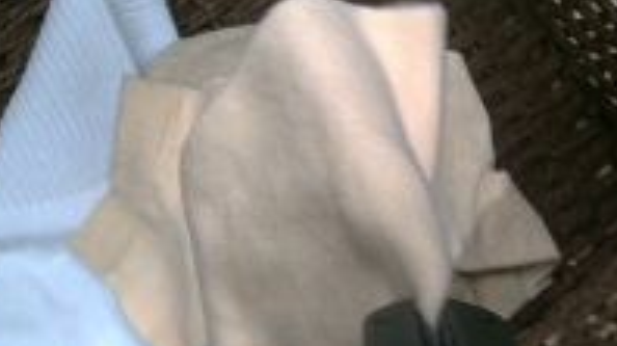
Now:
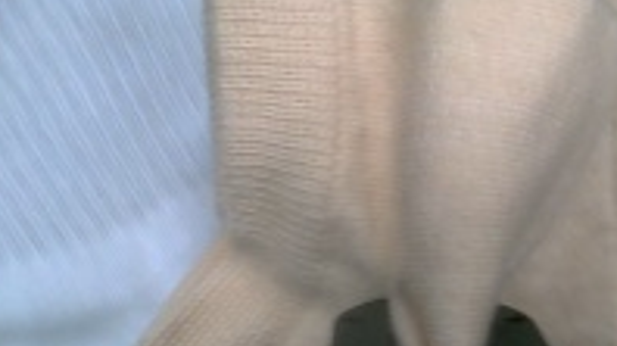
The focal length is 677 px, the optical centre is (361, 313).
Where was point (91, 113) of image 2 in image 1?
[76, 133]
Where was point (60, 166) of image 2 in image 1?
[60, 158]
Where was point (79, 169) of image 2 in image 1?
[69, 160]
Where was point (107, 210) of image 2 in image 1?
[82, 180]
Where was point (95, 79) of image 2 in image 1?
[78, 117]
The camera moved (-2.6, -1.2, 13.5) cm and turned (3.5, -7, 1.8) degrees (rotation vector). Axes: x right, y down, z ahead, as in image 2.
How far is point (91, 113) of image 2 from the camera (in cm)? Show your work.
In image 1: (76, 133)
Lens distortion: small
Without the rotation = (76, 133) rotated by (-3.5, 7, -1.8) degrees = (168, 190)
Disparity in x = 168 - 91 = 77 px
Pixels from centre = 168 - 361 = -193 px
Depth = (focal length × move right - pixels from centre × move ahead) / disparity = (677 × (-2.6) - (-193) × 13.5) / 77 = (-1760.2 - (-2605.5)) / 77 = 845.3 / 77 = 11.0 cm
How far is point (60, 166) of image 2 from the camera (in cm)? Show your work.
In image 1: (60, 158)
Lens distortion: small
Without the rotation = (60, 158) rotated by (-3.5, 7, -1.8) degrees = (153, 215)
Disparity in x = 153 - 60 = 93 px
Pixels from centre = 153 - 361 = -208 px
Depth = (focal length × move right - pixels from centre × move ahead) / disparity = (677 × (-2.6) - (-208) × 13.5) / 93 = (-1760.2 - (-2808)) / 93 = 1047.8 / 93 = 11.3 cm
